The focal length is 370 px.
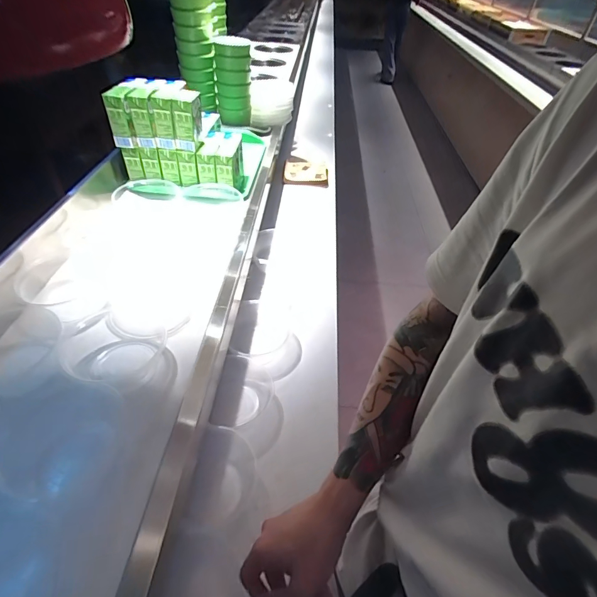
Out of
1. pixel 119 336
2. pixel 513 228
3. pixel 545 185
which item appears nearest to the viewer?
pixel 545 185

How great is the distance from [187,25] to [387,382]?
1050 millimetres

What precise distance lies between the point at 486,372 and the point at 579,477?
0.075 metres

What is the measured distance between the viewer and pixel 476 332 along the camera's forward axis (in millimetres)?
270

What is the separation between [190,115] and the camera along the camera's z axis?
30.47 inches

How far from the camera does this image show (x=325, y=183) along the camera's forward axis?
1224 mm

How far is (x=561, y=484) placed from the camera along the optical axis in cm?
20.1

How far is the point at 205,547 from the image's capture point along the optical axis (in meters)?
0.457

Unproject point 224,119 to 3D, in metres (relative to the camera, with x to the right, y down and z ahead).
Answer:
(-0.223, -0.543, 1.130)

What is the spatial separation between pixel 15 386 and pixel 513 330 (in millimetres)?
570

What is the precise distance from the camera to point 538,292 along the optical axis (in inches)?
8.40

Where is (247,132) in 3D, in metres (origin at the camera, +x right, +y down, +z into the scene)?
(-0.154, -0.505, 1.135)

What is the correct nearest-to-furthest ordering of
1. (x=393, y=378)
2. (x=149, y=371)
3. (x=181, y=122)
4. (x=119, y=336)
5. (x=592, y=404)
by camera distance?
(x=592, y=404) < (x=393, y=378) < (x=149, y=371) < (x=119, y=336) < (x=181, y=122)

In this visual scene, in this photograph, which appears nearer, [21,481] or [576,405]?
[576,405]

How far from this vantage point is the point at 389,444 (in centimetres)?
36.1

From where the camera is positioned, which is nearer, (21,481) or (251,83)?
(21,481)

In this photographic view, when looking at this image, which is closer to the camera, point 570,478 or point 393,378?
point 570,478

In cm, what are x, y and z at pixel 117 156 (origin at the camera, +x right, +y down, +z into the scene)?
(-40.7, -31.8, 83.8)

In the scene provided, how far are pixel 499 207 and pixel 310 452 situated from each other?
450 mm

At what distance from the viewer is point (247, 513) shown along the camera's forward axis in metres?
0.498

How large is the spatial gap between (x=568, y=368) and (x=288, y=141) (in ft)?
4.475

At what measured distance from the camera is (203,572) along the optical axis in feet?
1.470

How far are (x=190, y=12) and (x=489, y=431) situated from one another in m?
1.138
